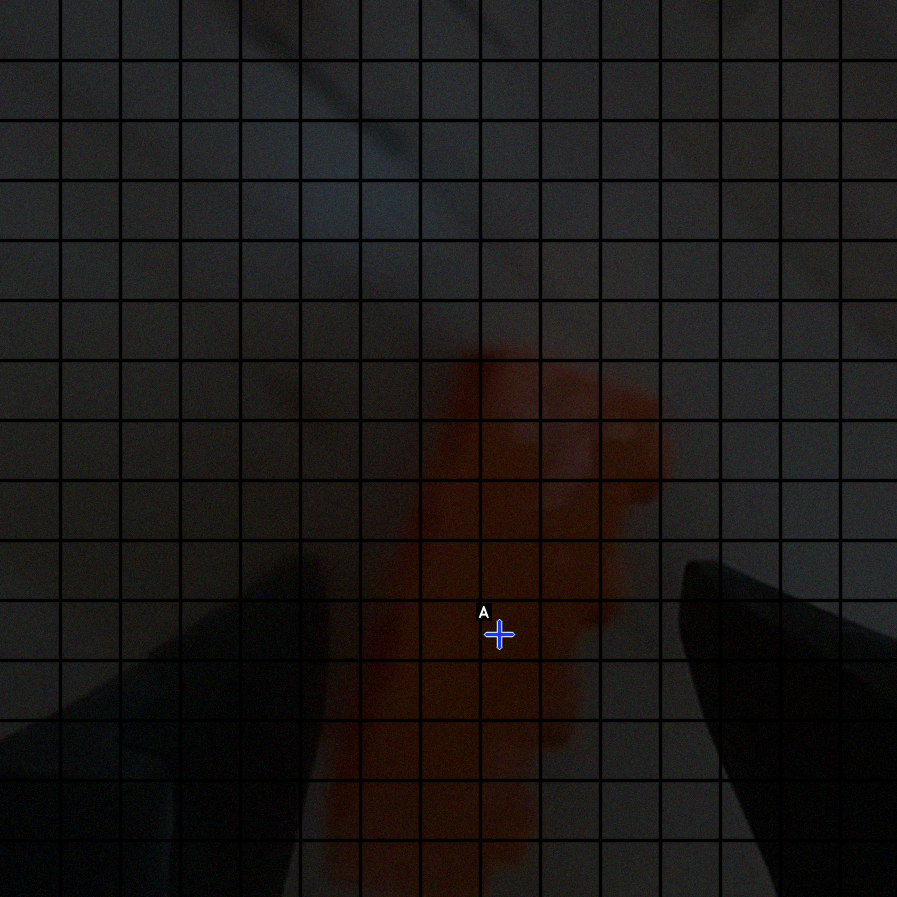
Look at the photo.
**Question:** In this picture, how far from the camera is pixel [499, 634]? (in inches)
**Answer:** 3.7 inches

